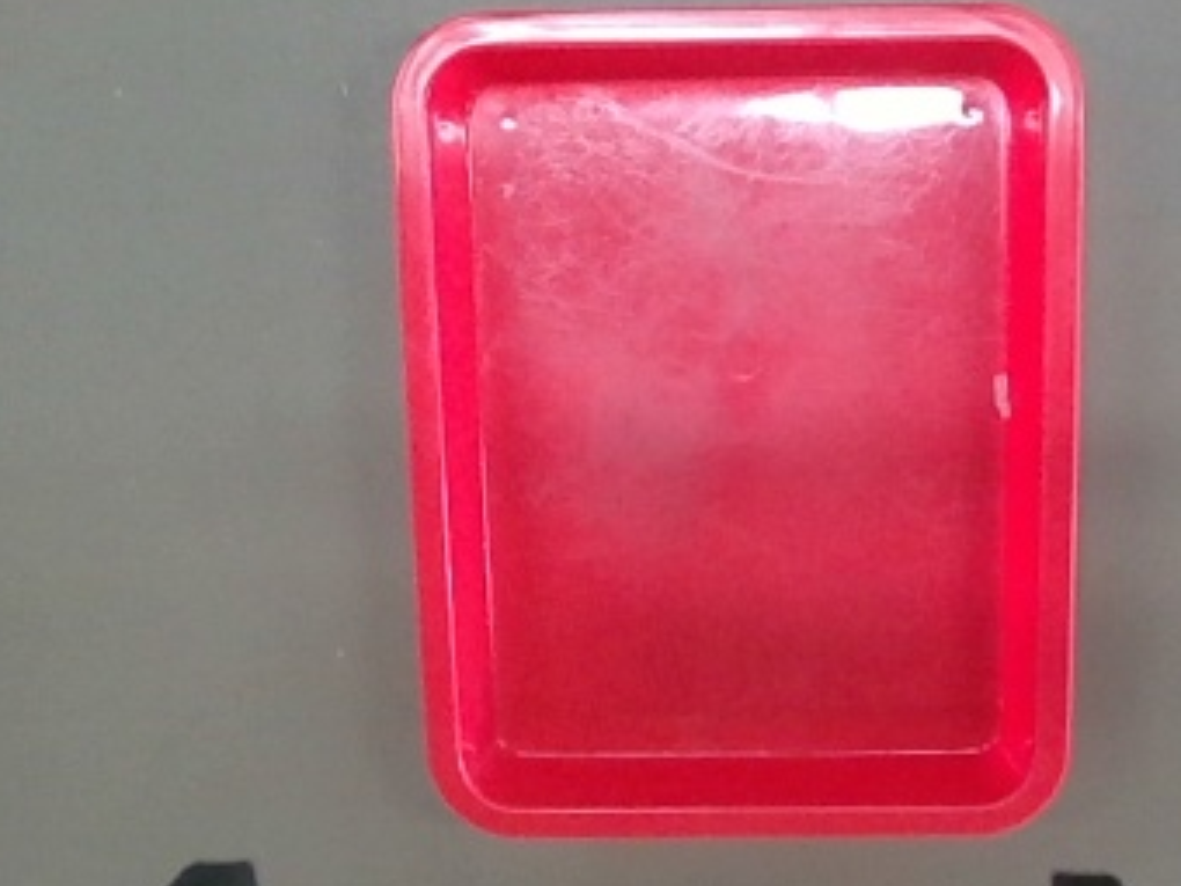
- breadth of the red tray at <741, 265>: 26.5 cm
